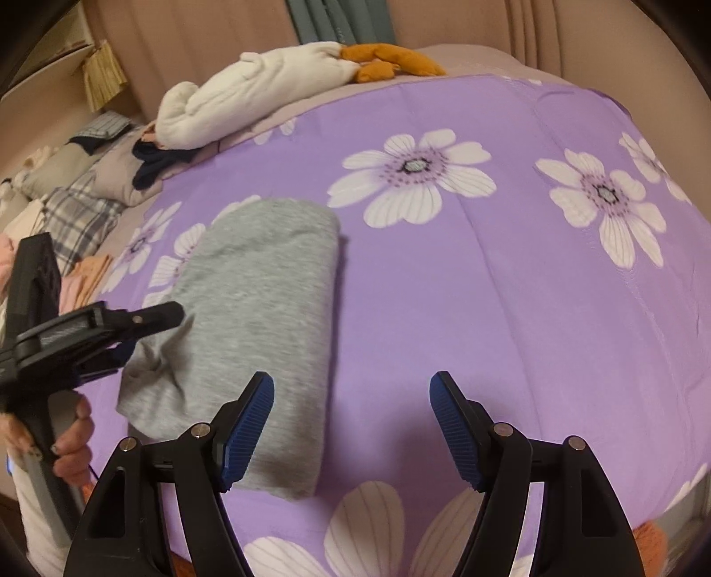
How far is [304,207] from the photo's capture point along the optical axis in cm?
23.7

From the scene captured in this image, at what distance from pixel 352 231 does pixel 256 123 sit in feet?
1.605

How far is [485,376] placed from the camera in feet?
0.550

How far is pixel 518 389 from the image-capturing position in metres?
0.156

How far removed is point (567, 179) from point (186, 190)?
2.507ft

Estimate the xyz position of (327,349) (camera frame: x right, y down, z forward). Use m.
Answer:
(-0.019, 0.030, 0.188)

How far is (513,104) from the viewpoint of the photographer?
1.179ft

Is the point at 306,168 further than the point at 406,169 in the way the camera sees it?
Yes

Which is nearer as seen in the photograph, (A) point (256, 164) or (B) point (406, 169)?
(B) point (406, 169)

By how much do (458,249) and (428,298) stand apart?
0.064 meters

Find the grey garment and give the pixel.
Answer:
[262,320]

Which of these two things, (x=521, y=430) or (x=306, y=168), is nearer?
(x=521, y=430)

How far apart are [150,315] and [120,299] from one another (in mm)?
357

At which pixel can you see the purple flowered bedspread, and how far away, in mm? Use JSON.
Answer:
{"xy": [489, 311], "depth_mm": 196}

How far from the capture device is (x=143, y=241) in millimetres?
458

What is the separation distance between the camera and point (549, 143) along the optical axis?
0.315 meters

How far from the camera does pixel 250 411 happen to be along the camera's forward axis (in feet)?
0.286

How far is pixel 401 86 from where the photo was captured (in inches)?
16.53

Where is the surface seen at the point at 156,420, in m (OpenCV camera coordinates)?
(-0.142, 0.082, 0.146)
